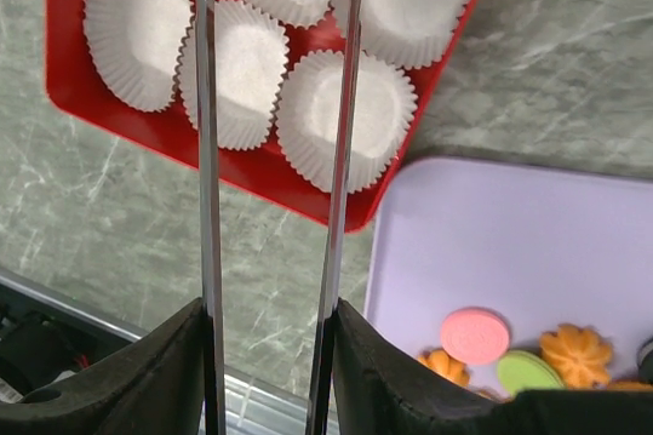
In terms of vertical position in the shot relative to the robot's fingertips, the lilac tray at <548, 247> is further up.
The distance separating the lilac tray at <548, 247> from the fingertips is 21 centimetres.
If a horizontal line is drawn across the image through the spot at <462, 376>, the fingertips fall above it.
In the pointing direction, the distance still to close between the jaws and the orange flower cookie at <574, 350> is 6 centimetres.
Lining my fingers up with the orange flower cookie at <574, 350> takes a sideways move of 19 centimetres right.
